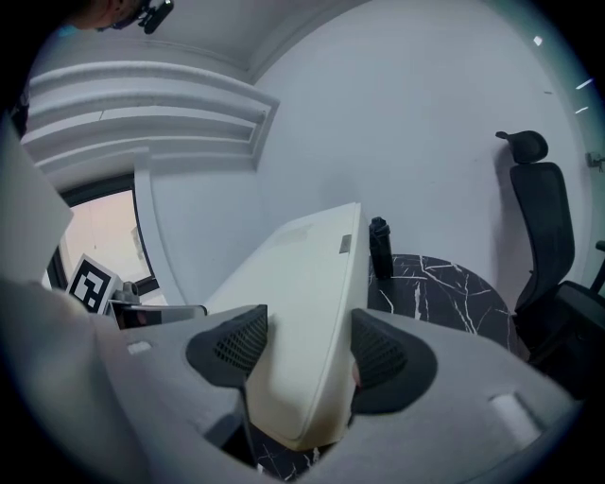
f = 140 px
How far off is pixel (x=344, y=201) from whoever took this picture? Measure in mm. Approx. 910 millimetres.
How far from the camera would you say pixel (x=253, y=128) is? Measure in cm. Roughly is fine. Approx. 125 centimetres.
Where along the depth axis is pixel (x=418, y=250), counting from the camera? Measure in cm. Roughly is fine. Approx. 70 centimetres.
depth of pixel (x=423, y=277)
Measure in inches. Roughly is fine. Approx. 15 inches.
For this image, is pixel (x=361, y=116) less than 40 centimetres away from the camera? No.
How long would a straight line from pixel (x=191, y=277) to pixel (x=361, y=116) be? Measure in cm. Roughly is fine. Approx. 155 centimetres.
